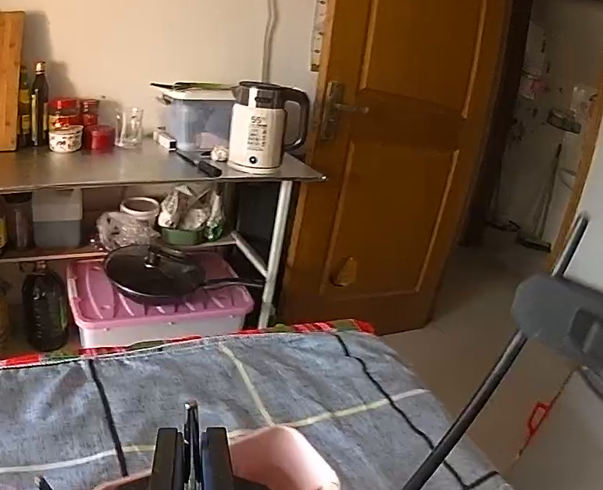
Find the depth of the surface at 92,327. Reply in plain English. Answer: Its depth is about 1.21 metres.
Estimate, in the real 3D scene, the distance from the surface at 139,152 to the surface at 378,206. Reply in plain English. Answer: They're about 0.83 metres apart.
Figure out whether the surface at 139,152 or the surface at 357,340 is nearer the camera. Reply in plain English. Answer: The surface at 357,340 is closest.
